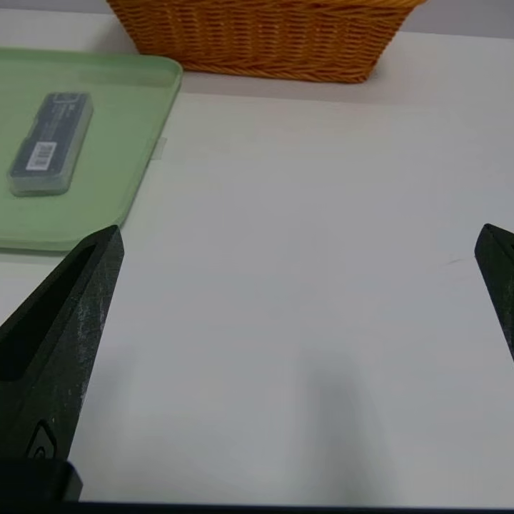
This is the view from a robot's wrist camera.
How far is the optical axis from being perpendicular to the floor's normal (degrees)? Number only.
44
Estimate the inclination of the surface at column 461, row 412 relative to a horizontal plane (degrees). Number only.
0
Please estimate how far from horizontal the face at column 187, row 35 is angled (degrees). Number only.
69
